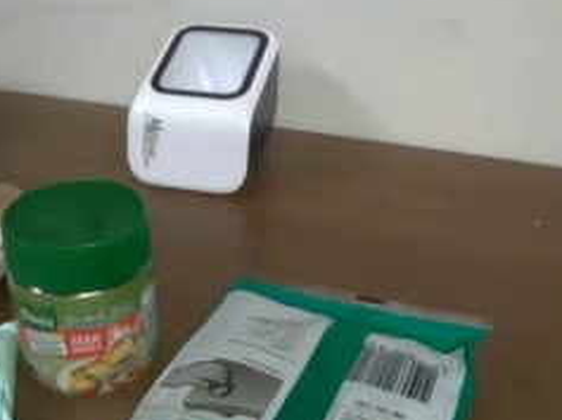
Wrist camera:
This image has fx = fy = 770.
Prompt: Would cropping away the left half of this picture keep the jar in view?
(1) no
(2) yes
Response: (1) no

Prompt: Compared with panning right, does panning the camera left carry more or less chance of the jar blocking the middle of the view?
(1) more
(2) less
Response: (1) more

